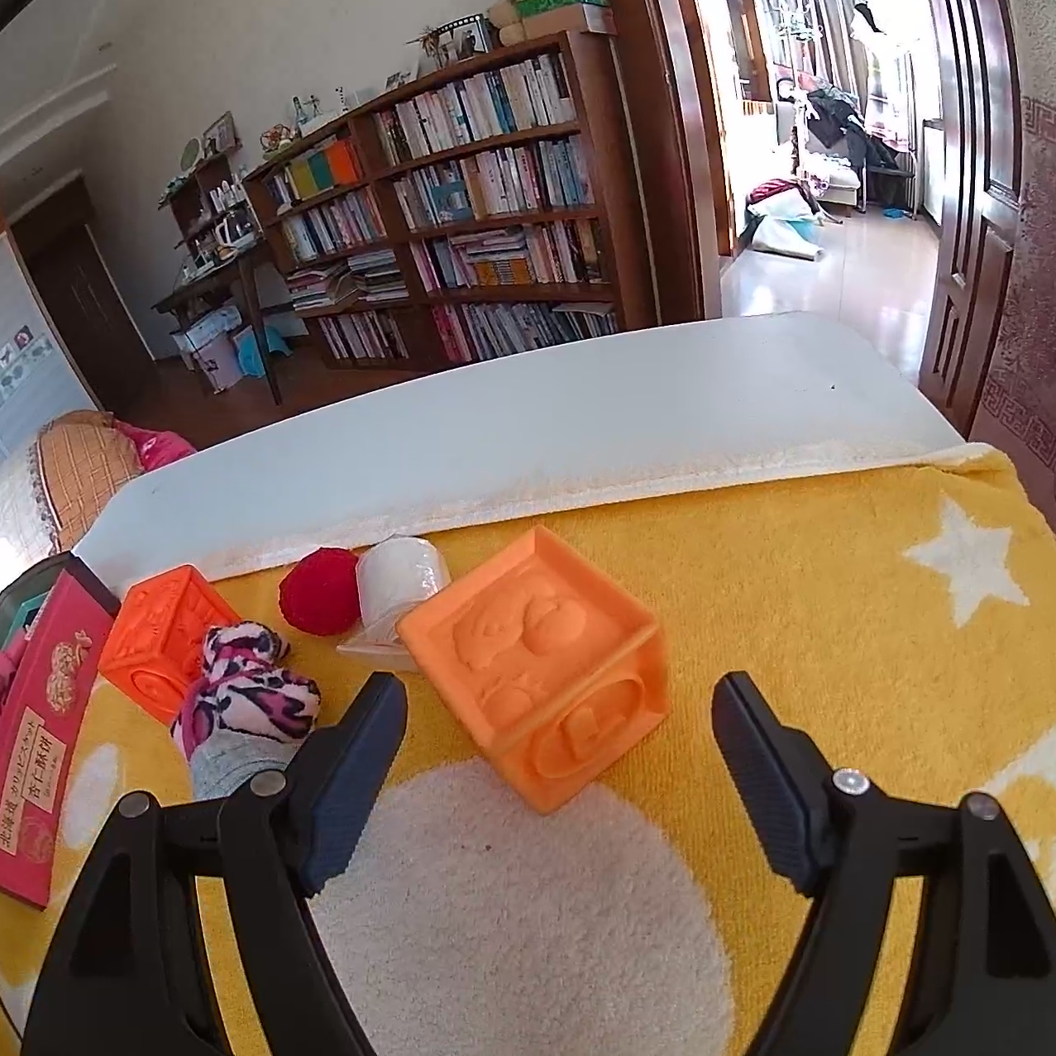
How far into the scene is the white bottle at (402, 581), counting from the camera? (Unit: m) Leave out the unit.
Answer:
0.176
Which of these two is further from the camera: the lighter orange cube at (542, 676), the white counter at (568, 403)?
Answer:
white counter
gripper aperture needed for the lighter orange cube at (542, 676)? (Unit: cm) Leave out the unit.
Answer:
5.3
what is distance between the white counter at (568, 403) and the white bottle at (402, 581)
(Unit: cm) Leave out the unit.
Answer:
17.4
